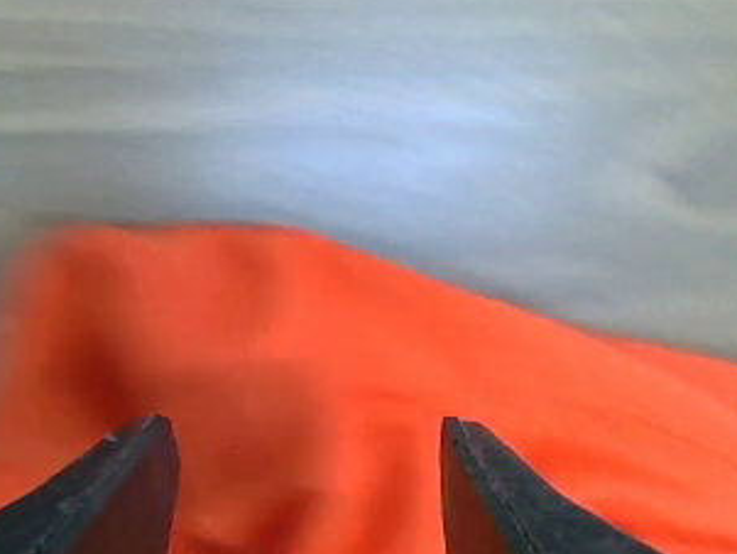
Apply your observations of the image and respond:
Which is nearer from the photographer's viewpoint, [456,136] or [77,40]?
[77,40]

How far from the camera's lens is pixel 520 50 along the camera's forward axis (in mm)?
221

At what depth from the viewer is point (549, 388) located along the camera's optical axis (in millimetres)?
217

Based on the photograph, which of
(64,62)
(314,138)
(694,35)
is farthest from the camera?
(694,35)

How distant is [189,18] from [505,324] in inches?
3.72

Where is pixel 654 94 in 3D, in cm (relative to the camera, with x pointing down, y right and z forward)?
(-4.4, 6.9, 23.6)

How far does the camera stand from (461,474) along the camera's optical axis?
0.131 meters

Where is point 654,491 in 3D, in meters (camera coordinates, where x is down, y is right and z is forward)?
(0.052, 0.069, 0.230)

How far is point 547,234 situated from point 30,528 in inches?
6.26

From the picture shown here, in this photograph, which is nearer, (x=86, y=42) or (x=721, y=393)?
(x=86, y=42)

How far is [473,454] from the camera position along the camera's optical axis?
4.84 inches

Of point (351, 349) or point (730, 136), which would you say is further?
point (730, 136)

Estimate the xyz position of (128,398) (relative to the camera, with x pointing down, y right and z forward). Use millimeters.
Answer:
(24, -48, 189)

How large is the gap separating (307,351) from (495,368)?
1.75 inches

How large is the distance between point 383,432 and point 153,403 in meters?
0.048

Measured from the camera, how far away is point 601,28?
22.8cm

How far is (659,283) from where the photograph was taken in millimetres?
245

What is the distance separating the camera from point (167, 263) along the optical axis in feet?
0.627

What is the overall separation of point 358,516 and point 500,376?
0.044m

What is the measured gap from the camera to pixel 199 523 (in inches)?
7.55

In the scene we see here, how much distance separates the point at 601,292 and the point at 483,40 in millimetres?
68

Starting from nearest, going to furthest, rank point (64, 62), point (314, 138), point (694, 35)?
1. point (64, 62)
2. point (314, 138)
3. point (694, 35)

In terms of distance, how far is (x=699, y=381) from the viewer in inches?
9.77
